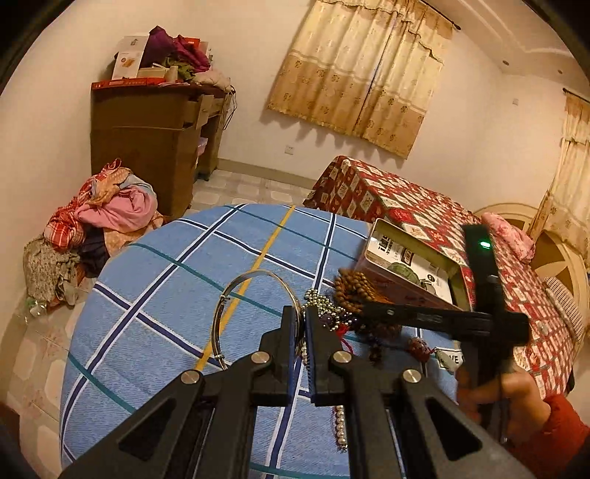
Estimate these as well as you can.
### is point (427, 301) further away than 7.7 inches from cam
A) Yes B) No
A

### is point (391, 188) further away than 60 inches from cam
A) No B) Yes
A

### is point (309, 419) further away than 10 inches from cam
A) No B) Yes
A

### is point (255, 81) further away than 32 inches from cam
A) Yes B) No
A

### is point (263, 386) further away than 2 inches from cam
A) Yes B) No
A

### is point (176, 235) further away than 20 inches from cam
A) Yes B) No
B

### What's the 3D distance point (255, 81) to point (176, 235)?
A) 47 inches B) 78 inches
B

